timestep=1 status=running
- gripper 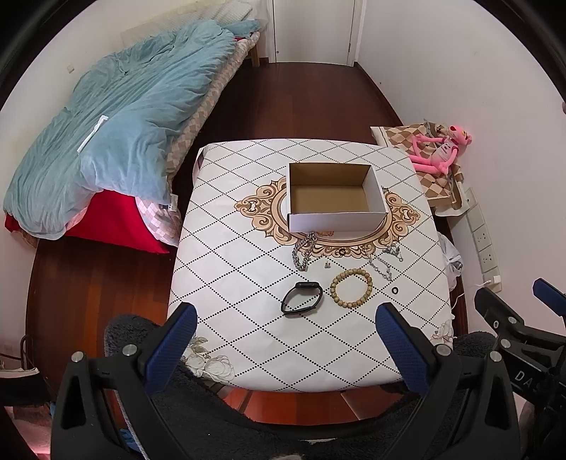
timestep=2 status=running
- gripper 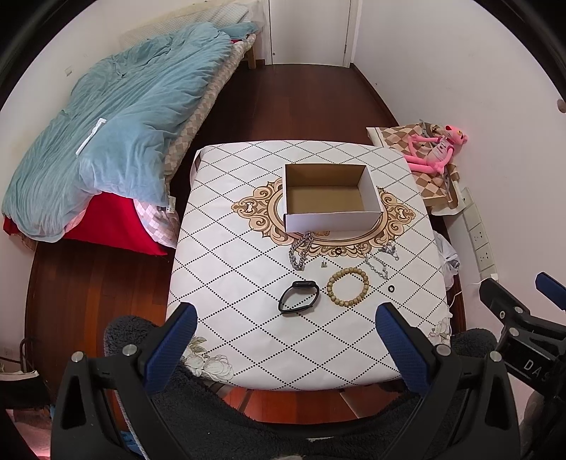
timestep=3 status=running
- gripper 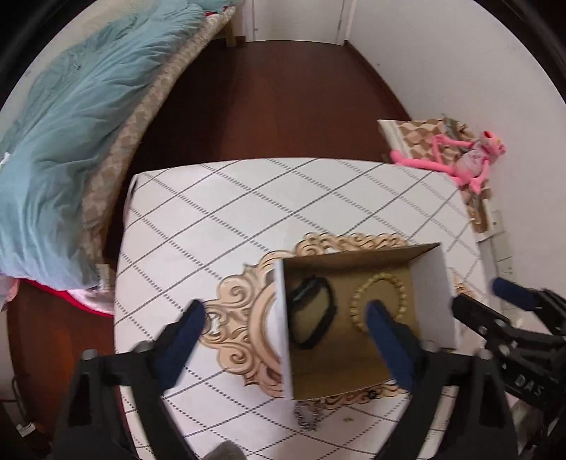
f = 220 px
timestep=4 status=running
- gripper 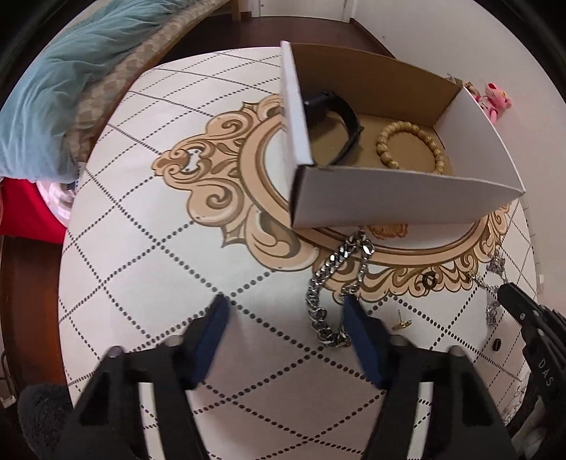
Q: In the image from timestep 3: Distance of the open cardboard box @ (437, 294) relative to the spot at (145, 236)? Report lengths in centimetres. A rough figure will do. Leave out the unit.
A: 37
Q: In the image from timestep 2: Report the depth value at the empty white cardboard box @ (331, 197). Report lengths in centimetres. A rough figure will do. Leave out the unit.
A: 46
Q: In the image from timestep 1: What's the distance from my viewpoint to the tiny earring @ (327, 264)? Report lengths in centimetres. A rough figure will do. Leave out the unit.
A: 40
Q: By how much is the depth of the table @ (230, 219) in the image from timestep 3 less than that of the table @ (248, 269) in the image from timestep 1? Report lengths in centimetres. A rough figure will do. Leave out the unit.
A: 13
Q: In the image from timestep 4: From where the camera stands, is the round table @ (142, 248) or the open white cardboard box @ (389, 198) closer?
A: open white cardboard box
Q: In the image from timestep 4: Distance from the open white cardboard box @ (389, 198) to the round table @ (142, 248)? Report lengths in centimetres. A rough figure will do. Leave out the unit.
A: 17
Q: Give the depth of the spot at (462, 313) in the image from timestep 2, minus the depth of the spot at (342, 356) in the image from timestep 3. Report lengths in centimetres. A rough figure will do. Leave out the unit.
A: 46
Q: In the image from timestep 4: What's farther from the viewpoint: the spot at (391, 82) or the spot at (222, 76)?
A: spot at (222, 76)
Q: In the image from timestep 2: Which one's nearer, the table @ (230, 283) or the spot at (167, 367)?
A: spot at (167, 367)
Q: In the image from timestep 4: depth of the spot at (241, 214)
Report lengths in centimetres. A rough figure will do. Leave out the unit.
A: 14
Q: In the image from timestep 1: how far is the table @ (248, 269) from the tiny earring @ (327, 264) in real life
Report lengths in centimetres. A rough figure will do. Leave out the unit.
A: 15
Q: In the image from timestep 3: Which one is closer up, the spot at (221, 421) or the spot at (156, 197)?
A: spot at (221, 421)
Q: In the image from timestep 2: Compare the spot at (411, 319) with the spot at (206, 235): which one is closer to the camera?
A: spot at (411, 319)
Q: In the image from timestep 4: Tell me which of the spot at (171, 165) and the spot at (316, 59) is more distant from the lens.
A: spot at (171, 165)
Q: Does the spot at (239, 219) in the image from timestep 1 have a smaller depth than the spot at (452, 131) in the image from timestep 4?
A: No
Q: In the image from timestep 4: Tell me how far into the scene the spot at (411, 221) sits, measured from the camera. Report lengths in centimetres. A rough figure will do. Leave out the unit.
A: 14
